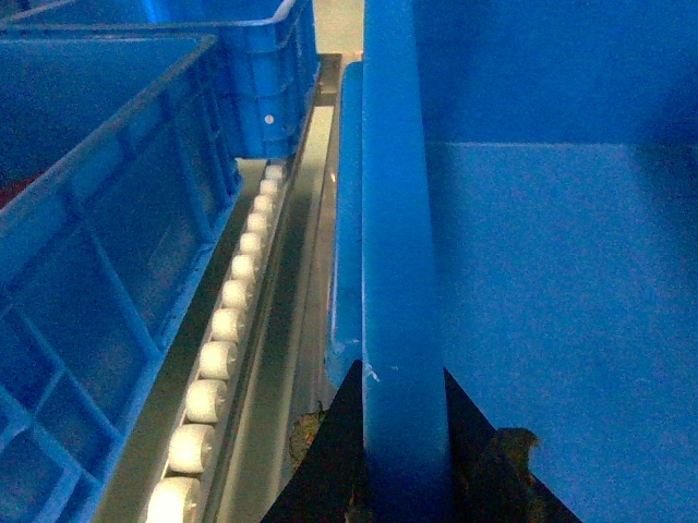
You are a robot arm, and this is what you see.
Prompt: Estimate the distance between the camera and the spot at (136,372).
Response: 30.6 centimeters

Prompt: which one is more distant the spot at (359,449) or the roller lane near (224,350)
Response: the roller lane near (224,350)

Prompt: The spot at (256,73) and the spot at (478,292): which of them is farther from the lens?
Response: the spot at (256,73)

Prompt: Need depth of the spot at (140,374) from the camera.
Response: 31.1 centimeters

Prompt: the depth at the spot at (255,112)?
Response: 52.2 centimeters

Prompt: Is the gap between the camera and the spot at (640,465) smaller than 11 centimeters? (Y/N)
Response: N

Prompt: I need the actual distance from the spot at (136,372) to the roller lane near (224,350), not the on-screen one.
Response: 6.6 centimeters

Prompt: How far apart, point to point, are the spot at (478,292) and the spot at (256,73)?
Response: 37.5 centimeters

